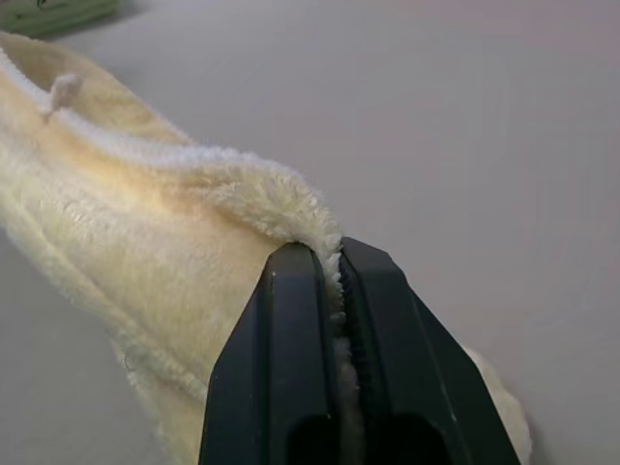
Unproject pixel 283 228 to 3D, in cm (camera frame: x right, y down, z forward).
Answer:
(-0.5, -0.1, 9.1)

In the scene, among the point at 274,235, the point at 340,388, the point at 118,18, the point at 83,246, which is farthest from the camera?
the point at 118,18

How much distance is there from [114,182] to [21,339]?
13.1 centimetres

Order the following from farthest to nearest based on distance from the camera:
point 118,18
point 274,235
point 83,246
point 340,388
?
point 118,18 → point 83,246 → point 274,235 → point 340,388

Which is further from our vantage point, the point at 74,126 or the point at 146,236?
the point at 74,126

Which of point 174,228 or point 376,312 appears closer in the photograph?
point 376,312

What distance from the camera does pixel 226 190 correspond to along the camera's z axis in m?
0.105

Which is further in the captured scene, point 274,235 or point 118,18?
point 118,18

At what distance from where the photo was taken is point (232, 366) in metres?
0.066

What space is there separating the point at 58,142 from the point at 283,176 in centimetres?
9.2

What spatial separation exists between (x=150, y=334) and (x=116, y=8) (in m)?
0.503

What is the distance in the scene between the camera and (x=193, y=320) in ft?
0.332

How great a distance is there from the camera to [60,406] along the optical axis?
7.79 inches

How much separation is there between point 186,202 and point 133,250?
0.017 meters

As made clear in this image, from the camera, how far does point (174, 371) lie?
0.108 m

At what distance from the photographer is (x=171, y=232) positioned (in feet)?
0.366

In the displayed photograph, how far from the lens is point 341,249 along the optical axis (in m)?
0.085

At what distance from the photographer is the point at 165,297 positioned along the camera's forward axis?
10.5cm

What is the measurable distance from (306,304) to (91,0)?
52.3 centimetres

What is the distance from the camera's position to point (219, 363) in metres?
0.066

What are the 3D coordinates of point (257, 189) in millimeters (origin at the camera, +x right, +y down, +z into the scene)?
(-10, -8, 98)

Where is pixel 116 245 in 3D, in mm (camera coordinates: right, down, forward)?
(-45, 3, 117)
